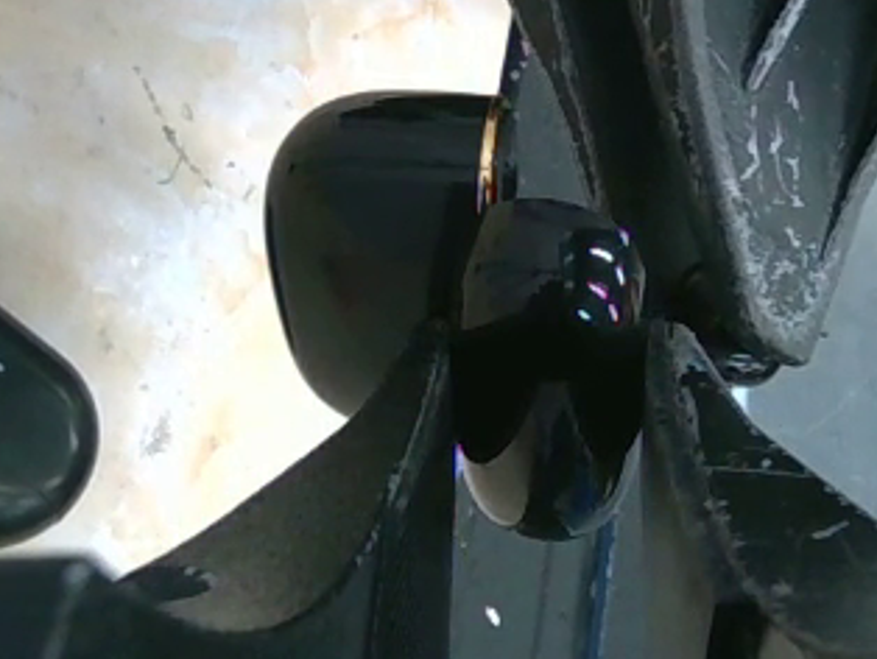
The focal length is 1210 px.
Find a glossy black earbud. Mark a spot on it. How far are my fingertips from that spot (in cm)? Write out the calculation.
Where the fingertips would meet: pixel (555, 356), depth: about 14.9 cm
Glossy black earbud: pixel (548, 344), depth: about 12.7 cm
Ahead = object depth - fingertip depth = 12.7 - 14.9 = -2.2 cm
Right of the fingertips: about -0.1 cm
Down from the fingertips: about -0.4 cm
Distance = sqrt(ahead^2 + right^2 + down^2) = sqrt((-2.2)^2 + (-0.1)^2 + (-0.4)^2) = 2.2 cm
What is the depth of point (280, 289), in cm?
14.8
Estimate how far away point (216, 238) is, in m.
0.28
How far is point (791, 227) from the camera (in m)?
0.16
